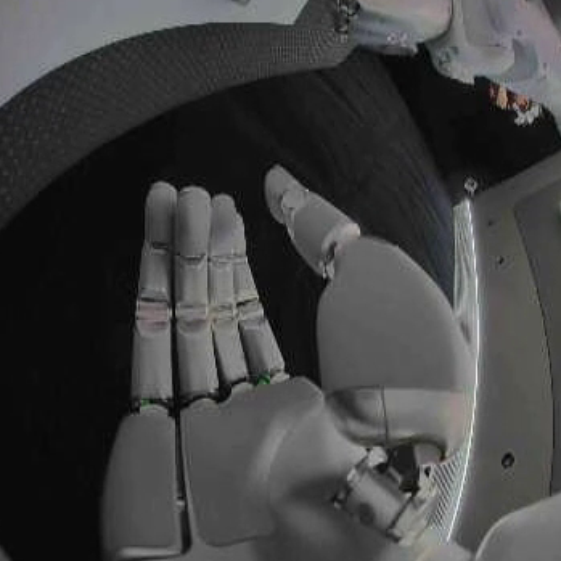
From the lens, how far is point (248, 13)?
0.184 metres

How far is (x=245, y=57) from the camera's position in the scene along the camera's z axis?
0.882 ft

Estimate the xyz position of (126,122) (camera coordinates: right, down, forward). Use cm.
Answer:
(-18.9, -14.6, 19.4)

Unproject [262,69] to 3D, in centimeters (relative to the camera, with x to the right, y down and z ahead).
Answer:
(-3.8, -32.8, 34.1)

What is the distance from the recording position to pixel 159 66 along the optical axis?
169mm

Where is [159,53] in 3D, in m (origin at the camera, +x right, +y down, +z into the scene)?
(-0.130, -0.185, 0.155)

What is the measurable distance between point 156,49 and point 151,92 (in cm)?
5.4

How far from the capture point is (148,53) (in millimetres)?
144

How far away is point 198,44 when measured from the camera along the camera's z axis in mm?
182

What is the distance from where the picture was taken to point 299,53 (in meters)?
0.375

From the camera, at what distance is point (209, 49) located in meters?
0.202

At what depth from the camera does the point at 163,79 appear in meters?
0.189

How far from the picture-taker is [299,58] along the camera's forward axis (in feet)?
1.303
